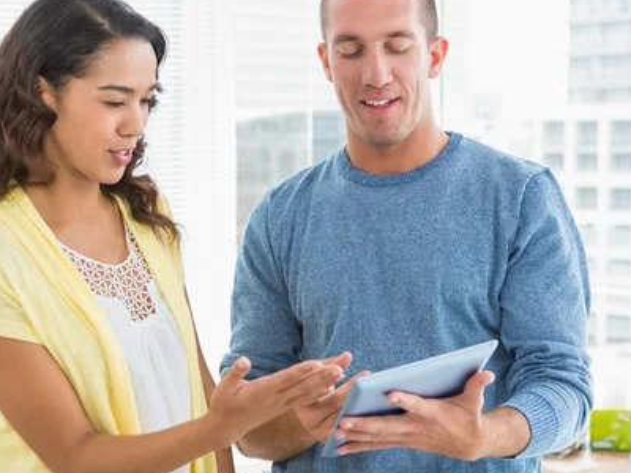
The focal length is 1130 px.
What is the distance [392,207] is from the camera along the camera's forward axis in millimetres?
1697

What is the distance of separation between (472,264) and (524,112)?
1.64 metres

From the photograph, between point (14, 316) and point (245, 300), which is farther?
point (245, 300)

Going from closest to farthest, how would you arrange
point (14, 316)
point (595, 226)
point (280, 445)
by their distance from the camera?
point (14, 316) < point (280, 445) < point (595, 226)

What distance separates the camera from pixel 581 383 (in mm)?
1604

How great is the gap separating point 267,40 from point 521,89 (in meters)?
0.82

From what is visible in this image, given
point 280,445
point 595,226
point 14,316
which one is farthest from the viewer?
point 595,226

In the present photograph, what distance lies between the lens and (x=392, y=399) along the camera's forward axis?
4.39ft

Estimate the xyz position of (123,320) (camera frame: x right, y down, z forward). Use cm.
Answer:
(-26, 11, 150)

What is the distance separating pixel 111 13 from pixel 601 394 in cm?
185

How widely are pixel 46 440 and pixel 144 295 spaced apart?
249 mm

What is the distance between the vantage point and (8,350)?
4.61 feet

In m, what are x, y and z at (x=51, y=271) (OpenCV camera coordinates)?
(-0.34, 0.05, 1.45)

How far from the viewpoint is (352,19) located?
169cm

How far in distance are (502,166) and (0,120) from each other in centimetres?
73

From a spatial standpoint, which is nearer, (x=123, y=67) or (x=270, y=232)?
(x=123, y=67)

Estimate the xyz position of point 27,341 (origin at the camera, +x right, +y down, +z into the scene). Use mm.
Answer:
(-360, 131, 1406)

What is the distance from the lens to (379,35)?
168cm

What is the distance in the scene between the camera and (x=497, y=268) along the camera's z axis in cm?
164

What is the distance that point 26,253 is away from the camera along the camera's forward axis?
1.45 metres

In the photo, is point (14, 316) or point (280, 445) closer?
point (14, 316)

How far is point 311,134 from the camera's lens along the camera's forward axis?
3.65 m

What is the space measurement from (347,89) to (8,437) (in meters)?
0.70
